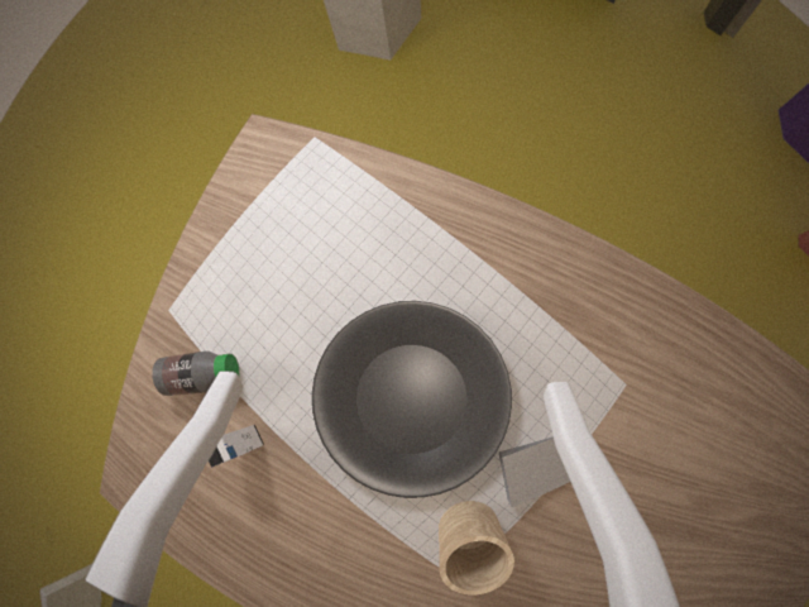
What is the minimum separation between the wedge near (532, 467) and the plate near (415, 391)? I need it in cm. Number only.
0.7
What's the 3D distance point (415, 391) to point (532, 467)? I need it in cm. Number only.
13.4
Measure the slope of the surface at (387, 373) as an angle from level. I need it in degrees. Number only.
0
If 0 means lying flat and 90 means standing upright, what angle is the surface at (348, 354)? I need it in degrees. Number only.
23
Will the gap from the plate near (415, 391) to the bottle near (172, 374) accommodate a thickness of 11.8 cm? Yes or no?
no
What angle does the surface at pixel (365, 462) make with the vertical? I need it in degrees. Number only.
67
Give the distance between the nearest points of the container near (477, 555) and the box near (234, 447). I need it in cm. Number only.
19.1
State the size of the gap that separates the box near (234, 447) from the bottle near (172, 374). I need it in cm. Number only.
4.5
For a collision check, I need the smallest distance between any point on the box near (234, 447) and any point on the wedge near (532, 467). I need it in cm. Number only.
23.3
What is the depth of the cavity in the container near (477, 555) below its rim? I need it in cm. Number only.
7.6
